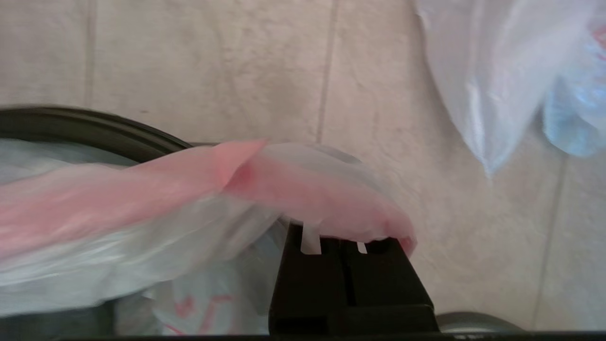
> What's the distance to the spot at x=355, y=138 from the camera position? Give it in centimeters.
approximately 36.5 cm
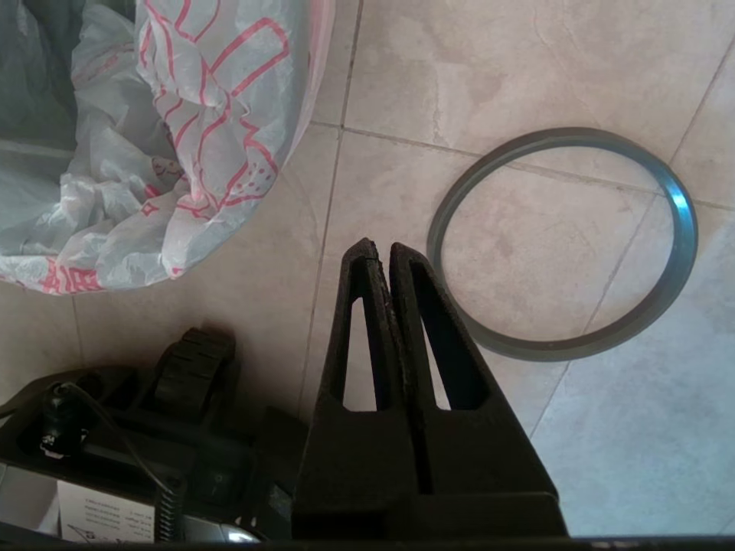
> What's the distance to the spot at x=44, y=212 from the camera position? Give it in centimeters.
approximately 24.6 cm
